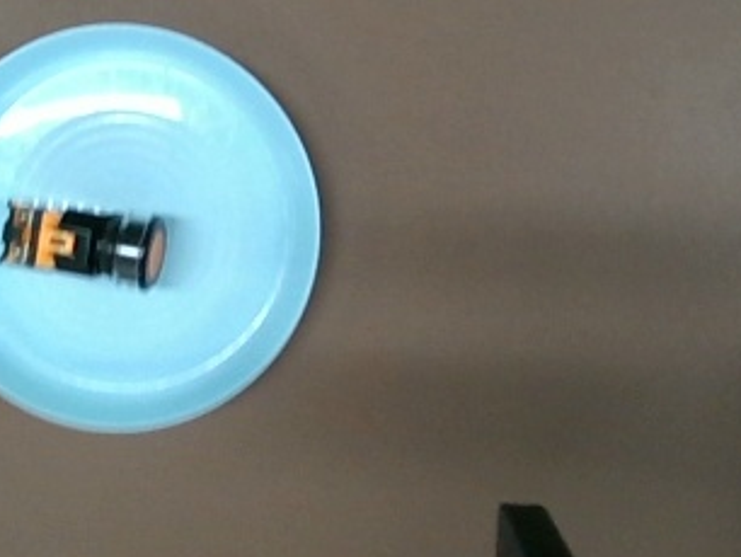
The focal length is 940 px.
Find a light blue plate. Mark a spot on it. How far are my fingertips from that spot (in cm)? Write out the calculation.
Where the fingertips would meet: at (219, 556), depth ≈ 16.4 cm
Light blue plate: at (134, 119), depth ≈ 44.2 cm
Forward = object depth - fingertip depth = 44.2 - 16.4 = 27.8 cm
Right of the fingertips ≈ -5.8 cm
Down from the fingertips ≈ -10.1 cm
Total distance = √(forward² + right² + down²) = √(27.8² + (-5.8)² + (-10.1)²) = 30.1 cm
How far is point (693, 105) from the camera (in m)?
0.446
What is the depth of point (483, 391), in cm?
45.4
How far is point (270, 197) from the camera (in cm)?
43.9
